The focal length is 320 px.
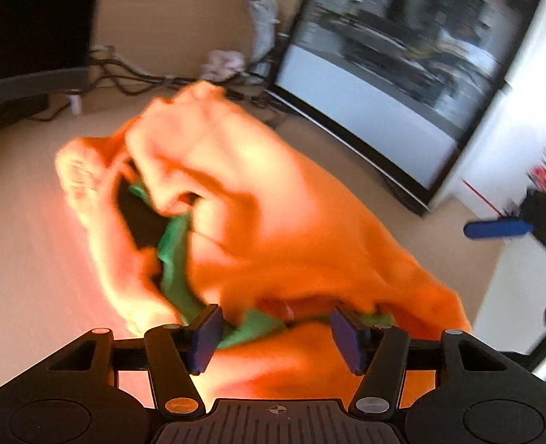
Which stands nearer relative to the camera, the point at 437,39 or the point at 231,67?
the point at 437,39

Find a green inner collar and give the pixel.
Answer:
[174, 259]

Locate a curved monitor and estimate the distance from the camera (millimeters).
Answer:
(406, 56), 393 millimeters

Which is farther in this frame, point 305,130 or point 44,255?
point 305,130

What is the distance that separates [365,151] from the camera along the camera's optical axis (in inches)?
18.56

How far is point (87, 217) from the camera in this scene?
22.5cm

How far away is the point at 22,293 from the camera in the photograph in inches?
6.49

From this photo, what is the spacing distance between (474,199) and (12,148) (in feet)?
2.35

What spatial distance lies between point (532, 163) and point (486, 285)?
23.5cm

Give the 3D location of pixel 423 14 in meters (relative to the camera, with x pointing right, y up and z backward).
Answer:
(0.212, 0.299, -0.346)

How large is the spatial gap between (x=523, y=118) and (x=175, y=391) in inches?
22.78

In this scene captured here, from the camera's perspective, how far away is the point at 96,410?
0.05 metres

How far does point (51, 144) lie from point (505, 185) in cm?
67.8

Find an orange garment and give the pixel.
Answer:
(276, 207)

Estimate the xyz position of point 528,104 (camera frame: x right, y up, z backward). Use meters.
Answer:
(0.413, 0.195, -0.368)

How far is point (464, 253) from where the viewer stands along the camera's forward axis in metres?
0.41

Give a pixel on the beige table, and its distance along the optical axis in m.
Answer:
(8, 251), 0.182 m

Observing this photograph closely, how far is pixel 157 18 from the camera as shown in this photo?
38.0 cm

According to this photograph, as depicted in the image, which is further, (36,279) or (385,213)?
(385,213)

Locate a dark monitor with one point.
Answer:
(8, 17)

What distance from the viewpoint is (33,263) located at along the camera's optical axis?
0.18m

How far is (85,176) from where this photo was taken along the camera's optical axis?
234 mm
